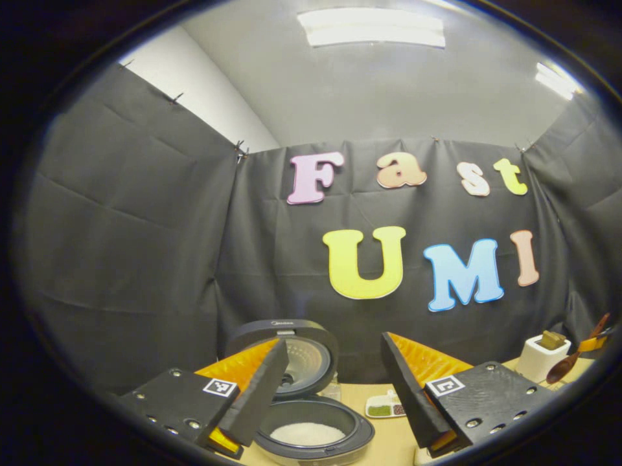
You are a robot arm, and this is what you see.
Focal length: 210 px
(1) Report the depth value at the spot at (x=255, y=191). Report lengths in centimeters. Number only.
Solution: 118.9
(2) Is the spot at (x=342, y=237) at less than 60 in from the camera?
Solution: Yes.
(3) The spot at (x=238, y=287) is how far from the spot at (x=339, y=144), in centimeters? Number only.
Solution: 112.1
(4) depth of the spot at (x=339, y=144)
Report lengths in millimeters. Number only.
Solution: 1193
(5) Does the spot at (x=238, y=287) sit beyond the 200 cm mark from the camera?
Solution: No.
